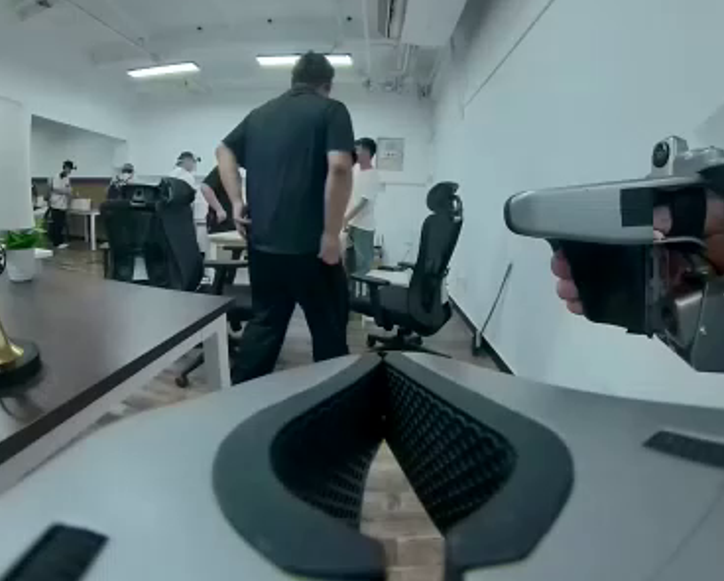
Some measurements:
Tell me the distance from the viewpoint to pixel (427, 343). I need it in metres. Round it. It's 2.42 metres away.
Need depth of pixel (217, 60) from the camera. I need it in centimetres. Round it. That's 333 centimetres.
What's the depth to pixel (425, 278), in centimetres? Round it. About 165 centimetres from the camera.
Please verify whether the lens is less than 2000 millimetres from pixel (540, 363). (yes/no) Yes
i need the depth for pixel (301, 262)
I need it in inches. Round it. About 46 inches.
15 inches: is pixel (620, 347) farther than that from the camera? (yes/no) Yes
